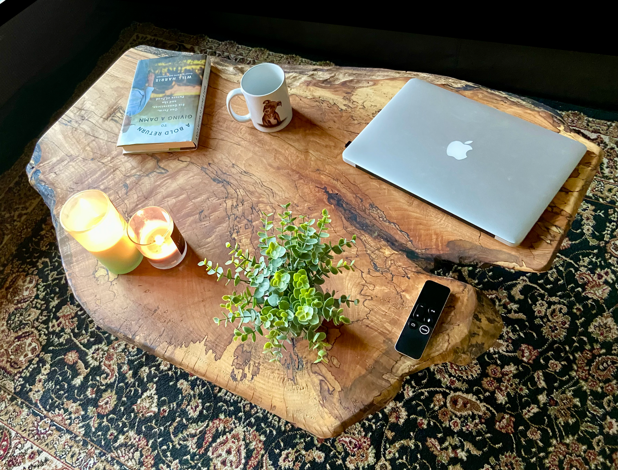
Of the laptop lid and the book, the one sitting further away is the book.
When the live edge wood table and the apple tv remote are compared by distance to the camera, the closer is the apple tv remote.
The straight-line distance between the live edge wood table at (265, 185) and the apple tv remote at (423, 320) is 13.6 in.
